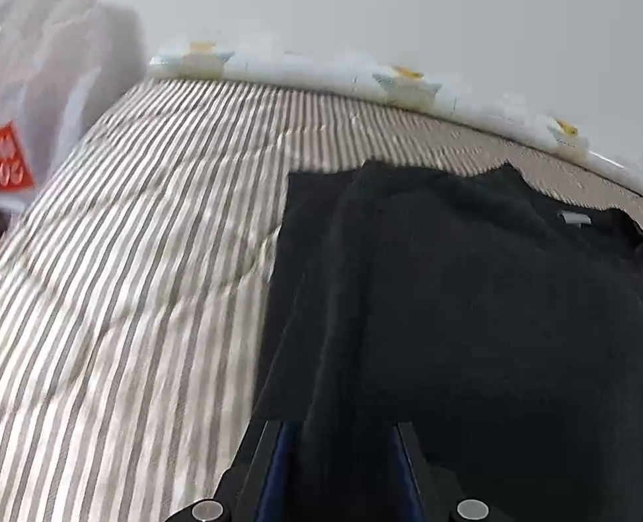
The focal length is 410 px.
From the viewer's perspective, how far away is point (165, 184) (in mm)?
263

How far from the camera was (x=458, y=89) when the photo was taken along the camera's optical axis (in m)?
0.47

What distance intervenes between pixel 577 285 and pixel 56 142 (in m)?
0.52

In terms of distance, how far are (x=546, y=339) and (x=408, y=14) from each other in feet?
1.40

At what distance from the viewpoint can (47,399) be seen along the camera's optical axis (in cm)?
13.5

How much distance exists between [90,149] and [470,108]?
0.42 m

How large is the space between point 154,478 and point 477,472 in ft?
0.41

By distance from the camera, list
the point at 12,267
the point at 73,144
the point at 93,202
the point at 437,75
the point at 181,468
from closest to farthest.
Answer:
the point at 181,468, the point at 12,267, the point at 93,202, the point at 73,144, the point at 437,75

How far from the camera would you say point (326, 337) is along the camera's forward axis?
158mm

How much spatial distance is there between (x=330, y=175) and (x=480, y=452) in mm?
189

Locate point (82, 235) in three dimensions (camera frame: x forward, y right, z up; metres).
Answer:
(0.214, -0.143, 0.020)

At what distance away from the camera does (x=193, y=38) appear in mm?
437

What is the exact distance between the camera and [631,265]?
0.28m

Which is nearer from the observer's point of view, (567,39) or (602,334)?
(602,334)

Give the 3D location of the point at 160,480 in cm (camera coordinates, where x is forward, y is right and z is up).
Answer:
(12.2, -6.0, -7.7)

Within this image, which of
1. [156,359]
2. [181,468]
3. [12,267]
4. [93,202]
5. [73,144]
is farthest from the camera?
[73,144]

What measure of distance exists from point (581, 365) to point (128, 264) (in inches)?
9.68

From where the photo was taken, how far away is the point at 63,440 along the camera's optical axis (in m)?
0.12

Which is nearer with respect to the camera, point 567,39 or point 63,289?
point 63,289

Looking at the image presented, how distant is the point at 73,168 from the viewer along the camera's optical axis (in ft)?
0.88

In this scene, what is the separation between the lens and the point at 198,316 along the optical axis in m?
0.18

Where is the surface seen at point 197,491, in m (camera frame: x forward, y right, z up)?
(0.121, -0.045, -0.080)

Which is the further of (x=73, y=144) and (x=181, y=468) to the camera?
(x=73, y=144)
